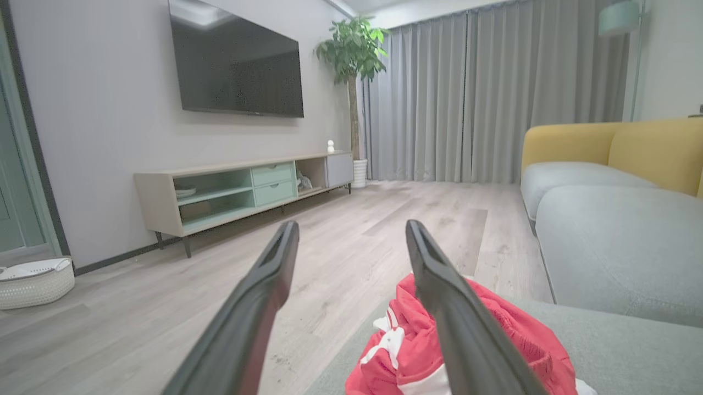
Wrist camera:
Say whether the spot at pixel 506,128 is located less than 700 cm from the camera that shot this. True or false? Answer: true
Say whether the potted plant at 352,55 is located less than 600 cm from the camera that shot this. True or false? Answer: true
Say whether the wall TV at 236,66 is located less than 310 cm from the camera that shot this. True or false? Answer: true
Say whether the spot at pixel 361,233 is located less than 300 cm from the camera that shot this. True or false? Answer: true
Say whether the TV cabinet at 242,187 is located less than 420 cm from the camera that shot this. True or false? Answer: true
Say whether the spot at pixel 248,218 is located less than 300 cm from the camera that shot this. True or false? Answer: true
